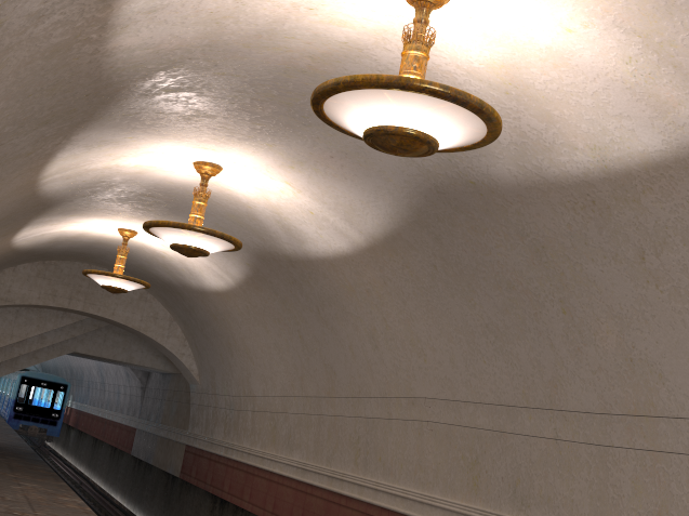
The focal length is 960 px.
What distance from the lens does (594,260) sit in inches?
269

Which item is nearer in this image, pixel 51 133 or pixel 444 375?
pixel 51 133

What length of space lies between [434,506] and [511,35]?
560 centimetres

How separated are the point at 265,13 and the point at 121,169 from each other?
468 cm

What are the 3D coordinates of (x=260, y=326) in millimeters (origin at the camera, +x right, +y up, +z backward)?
(-1265, -1017, -14338)

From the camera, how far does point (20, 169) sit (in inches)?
319

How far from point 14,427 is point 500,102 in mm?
35845

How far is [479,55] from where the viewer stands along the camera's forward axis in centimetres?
580

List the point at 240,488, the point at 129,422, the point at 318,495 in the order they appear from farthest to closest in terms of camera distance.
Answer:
the point at 129,422 > the point at 240,488 > the point at 318,495

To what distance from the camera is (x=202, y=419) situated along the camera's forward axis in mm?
18725

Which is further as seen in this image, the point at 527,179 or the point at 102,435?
the point at 102,435

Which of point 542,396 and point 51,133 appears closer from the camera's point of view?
point 51,133

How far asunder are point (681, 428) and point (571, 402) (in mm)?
1206

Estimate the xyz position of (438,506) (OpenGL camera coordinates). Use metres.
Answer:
(0.92, -2.43, -9.53)

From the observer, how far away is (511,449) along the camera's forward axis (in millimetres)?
8515

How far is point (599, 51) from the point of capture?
17.3 ft

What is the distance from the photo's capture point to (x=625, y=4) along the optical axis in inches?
190

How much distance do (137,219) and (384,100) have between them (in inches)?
349

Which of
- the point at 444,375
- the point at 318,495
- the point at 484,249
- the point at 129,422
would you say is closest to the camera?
the point at 484,249

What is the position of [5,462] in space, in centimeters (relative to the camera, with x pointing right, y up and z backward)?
(-663, -401, -1862)

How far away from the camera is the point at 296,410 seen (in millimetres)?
13711

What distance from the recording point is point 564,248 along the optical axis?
7060 millimetres

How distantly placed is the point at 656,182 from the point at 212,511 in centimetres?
1297
